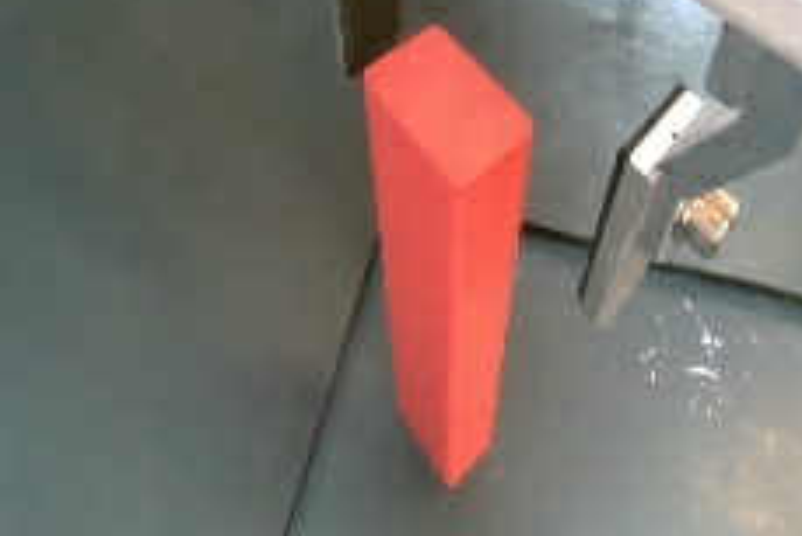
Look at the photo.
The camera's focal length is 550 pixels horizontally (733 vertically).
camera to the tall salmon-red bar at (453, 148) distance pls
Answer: Roughly 13.1cm.
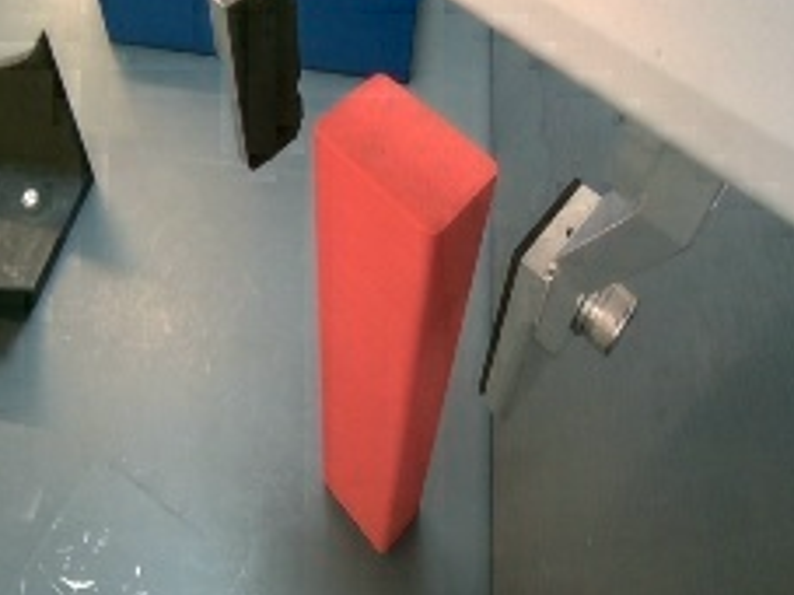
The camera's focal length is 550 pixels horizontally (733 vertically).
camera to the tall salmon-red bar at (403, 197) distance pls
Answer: Roughly 12.3cm.
